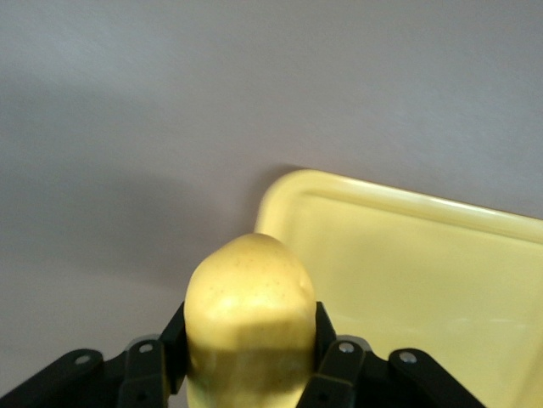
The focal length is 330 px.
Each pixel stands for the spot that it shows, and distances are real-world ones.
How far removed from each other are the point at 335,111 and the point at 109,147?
184 mm

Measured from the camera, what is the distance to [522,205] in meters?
0.277

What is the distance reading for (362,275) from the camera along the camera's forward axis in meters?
0.296

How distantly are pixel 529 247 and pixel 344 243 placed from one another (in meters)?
0.163

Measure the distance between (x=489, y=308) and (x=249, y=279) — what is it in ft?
0.928

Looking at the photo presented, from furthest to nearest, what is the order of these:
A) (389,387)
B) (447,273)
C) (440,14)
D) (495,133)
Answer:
(447,273) > (495,133) > (440,14) > (389,387)

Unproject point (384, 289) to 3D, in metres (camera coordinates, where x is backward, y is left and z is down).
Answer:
(-0.300, -0.101, 0.075)

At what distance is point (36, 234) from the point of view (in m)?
0.282

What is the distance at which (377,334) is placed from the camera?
311 millimetres

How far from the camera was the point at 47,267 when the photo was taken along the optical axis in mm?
290

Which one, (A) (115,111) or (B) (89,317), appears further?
(B) (89,317)

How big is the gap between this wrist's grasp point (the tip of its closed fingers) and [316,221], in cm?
13.7

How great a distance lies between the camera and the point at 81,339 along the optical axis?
308 mm

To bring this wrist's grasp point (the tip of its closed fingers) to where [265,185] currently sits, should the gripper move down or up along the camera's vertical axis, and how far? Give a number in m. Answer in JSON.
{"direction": "up", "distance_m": 0.080}

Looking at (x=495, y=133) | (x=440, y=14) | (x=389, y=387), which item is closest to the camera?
(x=389, y=387)

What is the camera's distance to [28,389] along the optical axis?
0.092 meters

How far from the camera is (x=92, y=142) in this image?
264mm

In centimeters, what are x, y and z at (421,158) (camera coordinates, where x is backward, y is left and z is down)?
(-26.8, -12.1, -4.0)

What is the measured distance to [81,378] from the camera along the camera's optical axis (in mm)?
100

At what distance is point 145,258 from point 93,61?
16.4 cm

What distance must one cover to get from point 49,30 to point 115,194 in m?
0.130

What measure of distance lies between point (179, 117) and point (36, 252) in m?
0.175

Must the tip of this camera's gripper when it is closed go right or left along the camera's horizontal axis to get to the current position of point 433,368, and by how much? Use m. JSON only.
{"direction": "right", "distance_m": 0.060}

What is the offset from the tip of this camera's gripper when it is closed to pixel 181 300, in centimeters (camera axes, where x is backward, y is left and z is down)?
(-13.6, 7.5, 2.3)

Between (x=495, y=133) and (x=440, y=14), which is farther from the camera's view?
(x=495, y=133)

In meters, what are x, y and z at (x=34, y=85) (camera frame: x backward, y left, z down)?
(-0.253, 0.186, -0.095)
